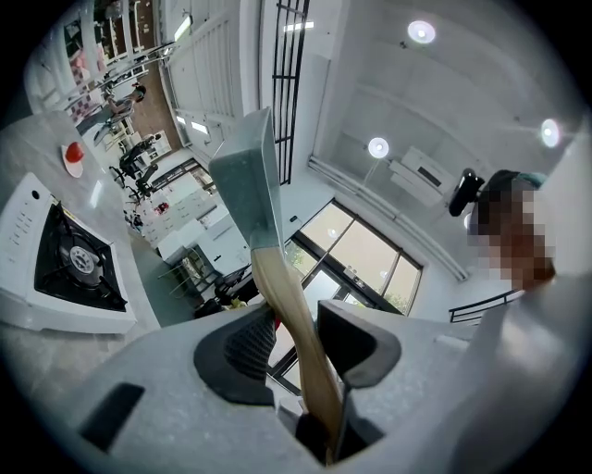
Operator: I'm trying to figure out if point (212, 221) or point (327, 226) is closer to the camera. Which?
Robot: Point (212, 221).
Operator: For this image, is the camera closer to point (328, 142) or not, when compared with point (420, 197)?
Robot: Nope.
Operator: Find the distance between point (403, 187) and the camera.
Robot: About 312 cm.
